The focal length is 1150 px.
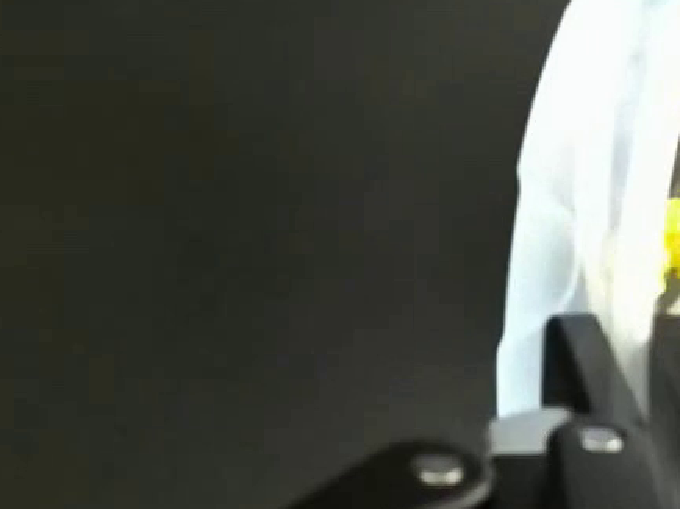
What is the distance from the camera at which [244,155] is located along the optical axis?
265mm

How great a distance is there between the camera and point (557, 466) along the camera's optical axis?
0.120m

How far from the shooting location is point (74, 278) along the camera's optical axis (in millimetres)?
263

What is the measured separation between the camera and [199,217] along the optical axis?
26.5cm

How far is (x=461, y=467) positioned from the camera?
12.1 centimetres

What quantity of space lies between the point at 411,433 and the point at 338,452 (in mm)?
18

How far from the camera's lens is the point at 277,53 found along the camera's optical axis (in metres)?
0.265

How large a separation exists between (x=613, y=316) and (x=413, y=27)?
0.416ft

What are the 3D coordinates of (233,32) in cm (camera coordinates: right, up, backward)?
(-2.4, 5.0, -26.4)

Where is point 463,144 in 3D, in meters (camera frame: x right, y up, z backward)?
(0.029, 0.026, -0.270)

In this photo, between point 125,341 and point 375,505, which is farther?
point 125,341

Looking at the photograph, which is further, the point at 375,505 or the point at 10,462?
the point at 10,462

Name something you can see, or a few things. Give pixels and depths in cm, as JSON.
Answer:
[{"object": "tub wall", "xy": [610, 122], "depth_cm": 16.7}]

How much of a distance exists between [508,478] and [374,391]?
0.144m

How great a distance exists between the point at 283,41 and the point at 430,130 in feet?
0.129

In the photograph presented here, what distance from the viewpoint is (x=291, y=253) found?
0.267 m

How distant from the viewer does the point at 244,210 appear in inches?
10.46

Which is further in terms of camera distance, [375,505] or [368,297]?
[368,297]
